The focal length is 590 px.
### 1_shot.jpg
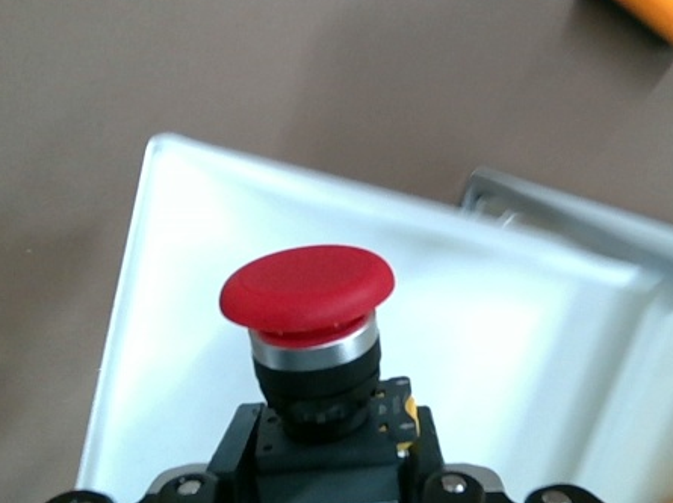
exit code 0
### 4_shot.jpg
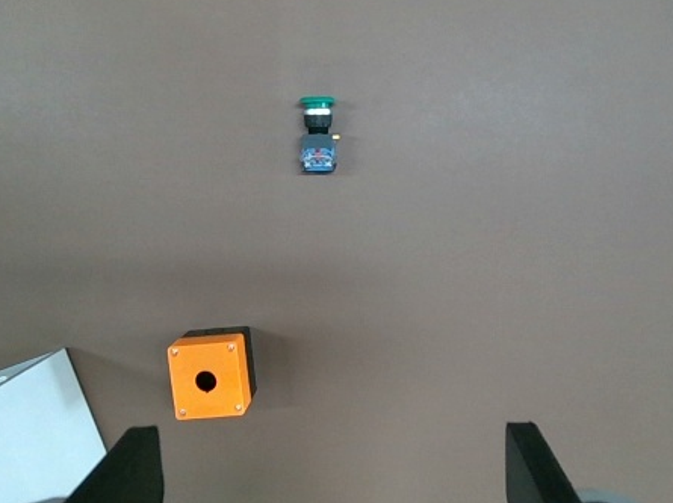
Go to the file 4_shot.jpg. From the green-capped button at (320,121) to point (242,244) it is 161 mm.
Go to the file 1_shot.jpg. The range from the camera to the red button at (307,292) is 128 mm.
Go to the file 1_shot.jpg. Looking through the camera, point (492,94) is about 389 mm away.
